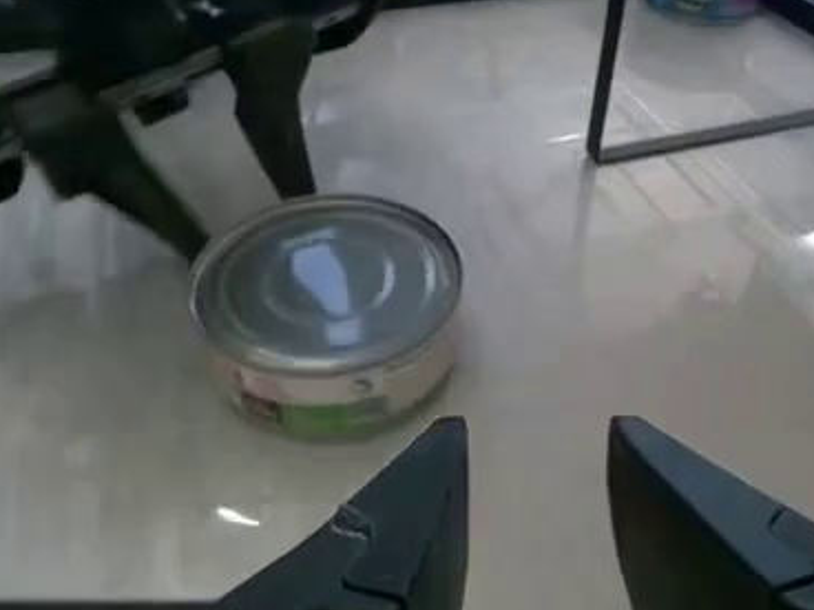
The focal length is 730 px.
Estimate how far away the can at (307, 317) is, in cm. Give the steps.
Physical span: about 7.9 cm
Endpoints: (193, 317), (454, 317)
Span in the image = 454 - 193 = 261 px
Distance from the camera = focal length * physical span / span in the image = 730 * 7.9 / 261 = 22.1 cm
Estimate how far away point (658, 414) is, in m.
0.243
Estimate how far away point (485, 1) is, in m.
0.520
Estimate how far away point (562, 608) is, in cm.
19.3
